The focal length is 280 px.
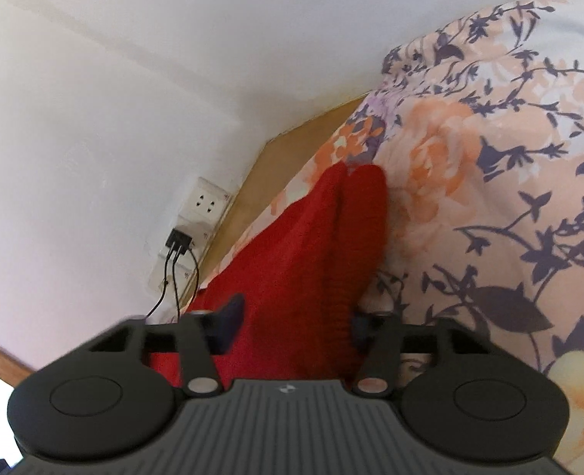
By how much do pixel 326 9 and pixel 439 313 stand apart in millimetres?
294

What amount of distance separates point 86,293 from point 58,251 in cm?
11.2

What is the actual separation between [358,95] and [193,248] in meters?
0.447

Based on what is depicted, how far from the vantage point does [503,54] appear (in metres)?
0.129

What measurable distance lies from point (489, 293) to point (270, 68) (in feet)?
1.319

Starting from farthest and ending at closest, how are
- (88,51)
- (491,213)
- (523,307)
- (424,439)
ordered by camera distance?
(88,51), (491,213), (523,307), (424,439)

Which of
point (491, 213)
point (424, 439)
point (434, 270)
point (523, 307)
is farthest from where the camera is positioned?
point (434, 270)

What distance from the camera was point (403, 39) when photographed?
0.730ft

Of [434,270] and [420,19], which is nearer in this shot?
[434,270]

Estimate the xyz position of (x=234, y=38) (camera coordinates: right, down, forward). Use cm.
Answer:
(-8.0, -28.0, 32.9)

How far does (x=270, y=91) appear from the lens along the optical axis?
434 millimetres

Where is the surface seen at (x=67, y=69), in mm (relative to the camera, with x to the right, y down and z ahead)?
(-503, -374, 411)

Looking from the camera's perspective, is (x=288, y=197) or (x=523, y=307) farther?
(x=288, y=197)

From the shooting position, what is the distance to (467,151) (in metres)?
0.145

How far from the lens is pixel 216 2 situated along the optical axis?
263 millimetres

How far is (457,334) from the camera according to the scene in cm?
7.7

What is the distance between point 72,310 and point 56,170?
12.23 inches

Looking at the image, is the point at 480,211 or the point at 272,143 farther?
the point at 272,143

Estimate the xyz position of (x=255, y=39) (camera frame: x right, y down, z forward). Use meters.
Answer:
(-0.048, -0.265, 0.318)

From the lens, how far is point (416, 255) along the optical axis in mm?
162

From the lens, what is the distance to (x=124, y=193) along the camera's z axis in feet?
1.734

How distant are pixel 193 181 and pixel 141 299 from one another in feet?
0.938

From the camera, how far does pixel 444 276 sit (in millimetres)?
138
